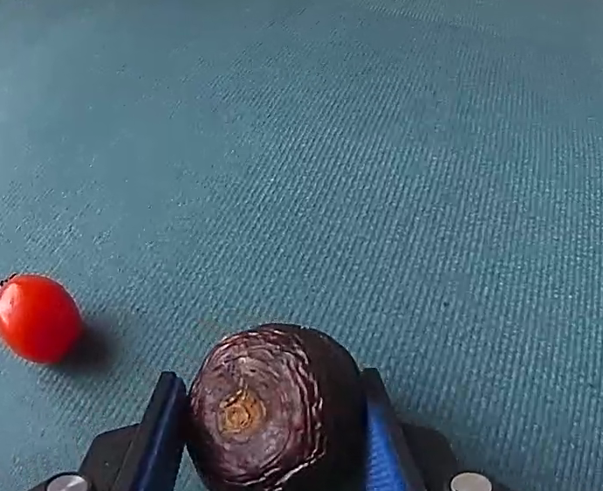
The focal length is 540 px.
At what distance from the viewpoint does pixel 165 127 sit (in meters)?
0.223

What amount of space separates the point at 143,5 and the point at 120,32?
42 mm

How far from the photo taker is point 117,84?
0.252 m

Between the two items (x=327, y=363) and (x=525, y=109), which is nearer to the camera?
(x=327, y=363)

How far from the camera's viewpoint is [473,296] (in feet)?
0.515

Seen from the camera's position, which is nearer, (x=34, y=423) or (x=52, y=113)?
(x=34, y=423)

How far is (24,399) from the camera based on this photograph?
0.465ft

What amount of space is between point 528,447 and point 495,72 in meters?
0.181

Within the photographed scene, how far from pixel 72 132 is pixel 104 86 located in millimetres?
38

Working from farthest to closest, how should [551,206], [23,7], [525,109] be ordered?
[23,7], [525,109], [551,206]

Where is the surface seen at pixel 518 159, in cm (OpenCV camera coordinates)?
(8.5, -3.3, 19.6)

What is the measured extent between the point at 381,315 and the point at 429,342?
0.054ft

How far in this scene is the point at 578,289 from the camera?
0.509 ft

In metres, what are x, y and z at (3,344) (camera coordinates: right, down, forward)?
(-0.097, 0.033, 0.154)

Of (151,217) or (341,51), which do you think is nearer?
(151,217)

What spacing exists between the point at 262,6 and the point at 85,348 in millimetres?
235

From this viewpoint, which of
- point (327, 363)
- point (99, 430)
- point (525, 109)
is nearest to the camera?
point (327, 363)

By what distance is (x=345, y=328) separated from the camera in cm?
15.4

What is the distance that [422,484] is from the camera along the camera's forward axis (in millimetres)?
80

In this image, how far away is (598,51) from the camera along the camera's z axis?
0.838ft

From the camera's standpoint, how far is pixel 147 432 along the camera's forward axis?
9.5 cm

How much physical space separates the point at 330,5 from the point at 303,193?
0.541ft

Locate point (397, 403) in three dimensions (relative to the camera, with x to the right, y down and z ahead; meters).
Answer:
(0.026, 0.042, 0.137)
